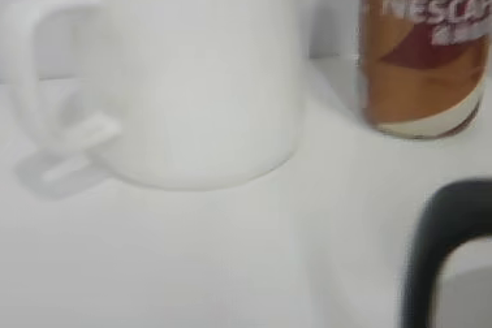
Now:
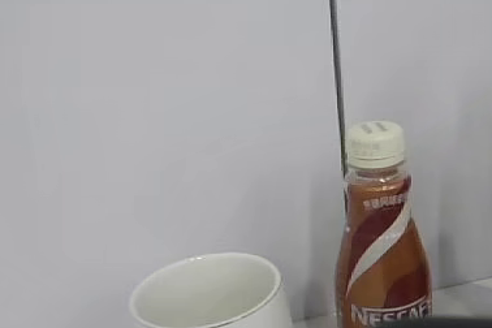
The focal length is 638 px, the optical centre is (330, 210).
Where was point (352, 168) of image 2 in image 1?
out of view
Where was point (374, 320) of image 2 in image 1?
[415, 11]
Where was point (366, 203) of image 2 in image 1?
out of view
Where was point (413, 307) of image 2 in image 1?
out of view
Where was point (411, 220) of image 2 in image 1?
out of view
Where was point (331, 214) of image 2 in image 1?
out of view
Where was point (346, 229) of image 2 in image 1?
out of view
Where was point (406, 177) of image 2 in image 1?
out of view
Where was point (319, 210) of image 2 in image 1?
out of view
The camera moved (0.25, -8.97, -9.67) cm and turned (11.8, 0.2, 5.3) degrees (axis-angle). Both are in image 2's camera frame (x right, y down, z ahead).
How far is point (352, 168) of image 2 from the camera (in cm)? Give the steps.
Same point in image 1: out of view, so can't triangulate
Estimated depth ≈ 35.0 cm
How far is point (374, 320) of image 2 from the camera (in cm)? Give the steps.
Same point in image 1: (415, 11)
Lens distortion: small
Without the rotation = (415, 11) rotated by (-11.8, -0.2, -5.3) degrees = (397, 142)
Parallax in y = 142 - 320 = -178 px
Pixels from centre = 142 - 210 = -68 px
Depth = (focal length × move down - pixels from centre × move ahead) / parallax = (638 × (-8.97) - (-68) × (-9.67)) / (-178) = (-5722.86 - 657.56) / (-178) = -6380.42 / (-178) = 35.8 cm
